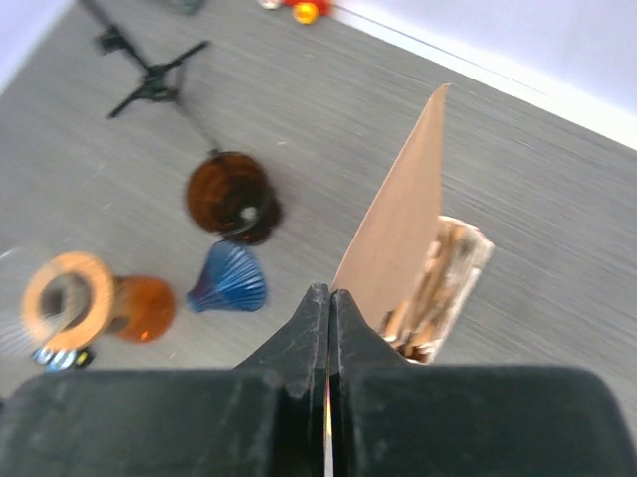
From this vantage point, how far off is point (x=137, y=297)? Answer: 514 millimeters
How far into the scene is point (x=242, y=312), counting from the camera? Answer: 561 millimeters
please estimate depth for point (x=535, y=194) Answer: 537 millimeters
What distance separates point (x=140, y=211) from point (x=376, y=91)? Answer: 377 millimeters
Given point (x=10, y=171) and point (x=223, y=196), return the one farther from the camera. Answer: Point (x=10, y=171)
